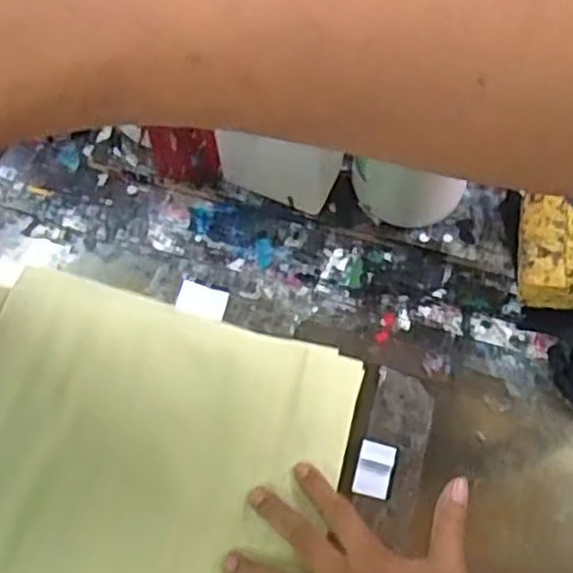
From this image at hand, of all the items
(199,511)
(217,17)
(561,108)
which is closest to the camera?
(217,17)

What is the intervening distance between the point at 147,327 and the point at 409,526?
259mm

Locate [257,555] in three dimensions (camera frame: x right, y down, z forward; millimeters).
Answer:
(-19, 195, 543)

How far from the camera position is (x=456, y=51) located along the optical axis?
20.8cm

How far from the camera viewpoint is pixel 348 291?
0.631 metres

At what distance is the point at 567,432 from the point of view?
1.888 ft

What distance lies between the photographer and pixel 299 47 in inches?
7.95

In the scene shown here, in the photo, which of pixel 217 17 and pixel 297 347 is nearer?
pixel 217 17

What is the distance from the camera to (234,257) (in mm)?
644

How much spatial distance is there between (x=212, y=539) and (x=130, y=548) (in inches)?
2.24

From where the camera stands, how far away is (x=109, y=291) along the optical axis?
0.623 metres

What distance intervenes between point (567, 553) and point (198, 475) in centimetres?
28.7

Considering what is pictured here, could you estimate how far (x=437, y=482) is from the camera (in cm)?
56.7

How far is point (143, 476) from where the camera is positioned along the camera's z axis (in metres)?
0.567

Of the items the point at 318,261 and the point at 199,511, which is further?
the point at 318,261

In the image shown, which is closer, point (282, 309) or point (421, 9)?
point (421, 9)

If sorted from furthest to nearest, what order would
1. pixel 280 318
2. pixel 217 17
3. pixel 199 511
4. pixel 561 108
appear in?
pixel 280 318, pixel 199 511, pixel 561 108, pixel 217 17

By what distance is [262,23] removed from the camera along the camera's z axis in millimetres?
199

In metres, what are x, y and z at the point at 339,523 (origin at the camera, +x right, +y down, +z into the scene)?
(0.040, 0.171, 0.533)

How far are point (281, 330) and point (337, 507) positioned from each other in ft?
0.501

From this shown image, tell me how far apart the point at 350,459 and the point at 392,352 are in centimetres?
9.4

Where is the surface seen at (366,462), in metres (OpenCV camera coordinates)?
(0.063, 0.136, 0.567)

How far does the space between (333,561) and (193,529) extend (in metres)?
0.107
